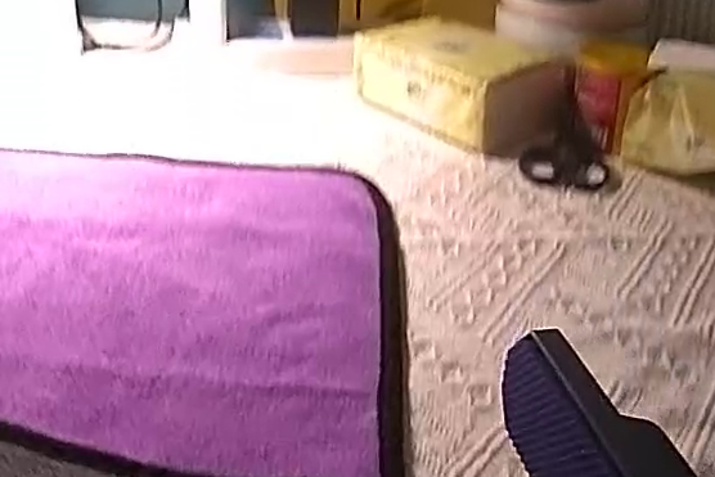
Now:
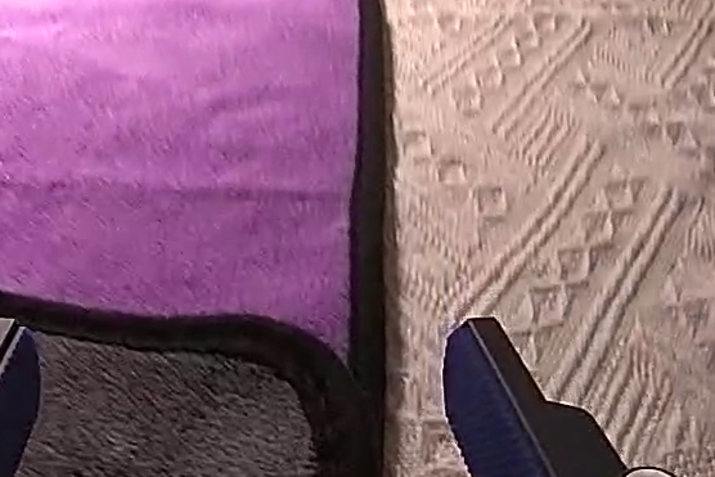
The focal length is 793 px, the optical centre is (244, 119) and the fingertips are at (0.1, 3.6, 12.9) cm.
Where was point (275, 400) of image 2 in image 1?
out of view
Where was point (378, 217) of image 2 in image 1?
[397, 408]
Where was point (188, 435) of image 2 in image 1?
out of view
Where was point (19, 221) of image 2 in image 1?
[130, 406]
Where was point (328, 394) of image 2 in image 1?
out of view
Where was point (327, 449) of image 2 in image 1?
out of view
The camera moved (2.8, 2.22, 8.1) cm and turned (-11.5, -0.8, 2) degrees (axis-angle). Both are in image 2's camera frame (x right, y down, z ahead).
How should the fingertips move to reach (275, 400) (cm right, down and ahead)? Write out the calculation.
Same point in image 1: out of view, so can't triangulate
Depth ≈ 14.1 cm
Right of the camera ≈ 0.6 cm
Down from the camera ≈ 5.2 cm
From the fingertips = (right, down, depth) - fingertips = (0.6, 5.2, 14.1) - (0.1, 3.6, 12.9) = (0.5, 1.6, 1.2) cm
Would the fingertips close on that exact spot? no
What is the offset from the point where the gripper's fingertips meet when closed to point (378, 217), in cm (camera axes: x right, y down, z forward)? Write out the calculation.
Same point in image 1: (397, 408)
Lens distortion: too large to triangulate
Depth ≈ 21.7 cm
Right of the camera = (x - centre x) × depth / focal length = (378 - 244) × 21.7 / 793 = 3.7 cm
Down from the camera = (y - centre y) × depth / focal length = (217 - 119) × 21.7 / 793 = 2.7 cm
From the fingertips = (right, down, depth) - fingertips = (3.7, 2.7, 21.7) - (0.1, 3.6, 12.9) = (3.6, -0.9, 8.8) cm
Would the fingertips close on that exact spot? no
